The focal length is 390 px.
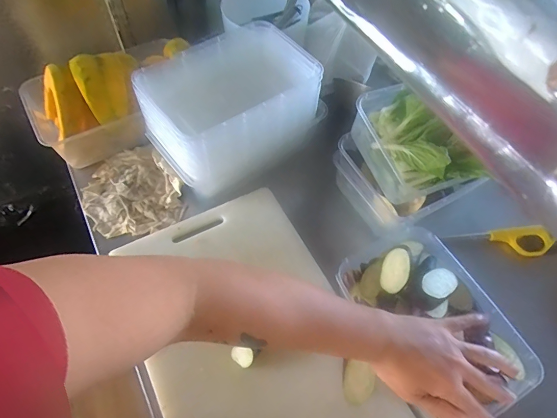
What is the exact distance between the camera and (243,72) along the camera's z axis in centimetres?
57.9

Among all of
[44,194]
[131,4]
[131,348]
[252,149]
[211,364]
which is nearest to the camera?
[131,348]

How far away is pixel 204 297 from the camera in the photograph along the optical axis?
30.3 centimetres

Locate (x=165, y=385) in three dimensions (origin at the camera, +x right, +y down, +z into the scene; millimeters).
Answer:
(-128, 200, 441)

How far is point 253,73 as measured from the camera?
1.913 ft

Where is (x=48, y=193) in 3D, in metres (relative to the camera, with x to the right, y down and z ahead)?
(-0.534, -0.036, 0.907)

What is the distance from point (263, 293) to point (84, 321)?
14.3 cm

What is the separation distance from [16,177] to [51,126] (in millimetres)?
301

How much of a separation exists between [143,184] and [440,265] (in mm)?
438

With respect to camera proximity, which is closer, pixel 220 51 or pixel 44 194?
pixel 220 51

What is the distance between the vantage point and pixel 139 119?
579 mm

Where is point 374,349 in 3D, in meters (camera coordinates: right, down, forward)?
(0.091, 0.133, 0.371)

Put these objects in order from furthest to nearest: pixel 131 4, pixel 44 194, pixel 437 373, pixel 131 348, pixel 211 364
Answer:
pixel 44 194 > pixel 131 4 > pixel 211 364 > pixel 437 373 > pixel 131 348

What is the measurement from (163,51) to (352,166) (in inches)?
13.31

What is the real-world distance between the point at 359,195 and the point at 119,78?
14.49 inches

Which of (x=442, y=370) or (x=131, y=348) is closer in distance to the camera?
(x=131, y=348)

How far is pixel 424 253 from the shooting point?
0.514m

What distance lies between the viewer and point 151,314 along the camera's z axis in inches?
10.36

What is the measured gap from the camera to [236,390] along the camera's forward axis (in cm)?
45.0

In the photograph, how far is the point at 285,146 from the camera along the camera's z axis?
1.944ft

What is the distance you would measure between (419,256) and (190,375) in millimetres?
319

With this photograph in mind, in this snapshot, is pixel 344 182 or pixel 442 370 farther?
pixel 344 182

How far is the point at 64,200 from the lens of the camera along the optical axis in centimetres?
92.7
